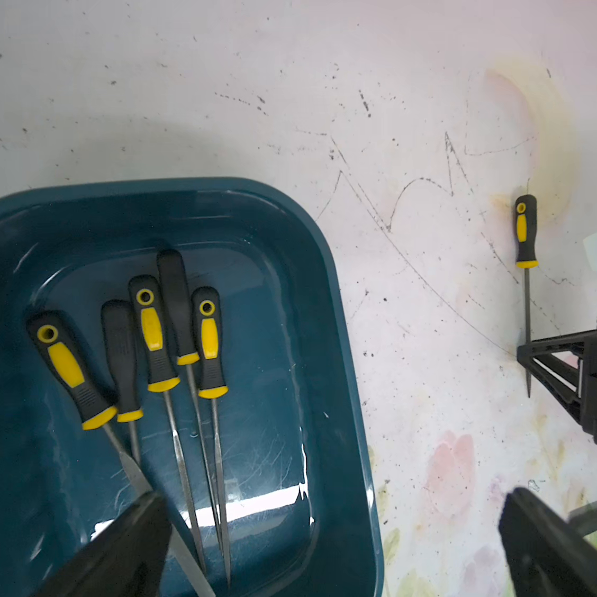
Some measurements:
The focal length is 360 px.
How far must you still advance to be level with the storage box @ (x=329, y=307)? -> 11 centimetres
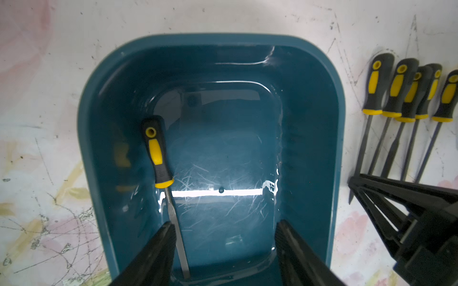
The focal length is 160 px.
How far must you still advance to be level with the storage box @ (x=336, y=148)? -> 4 centimetres
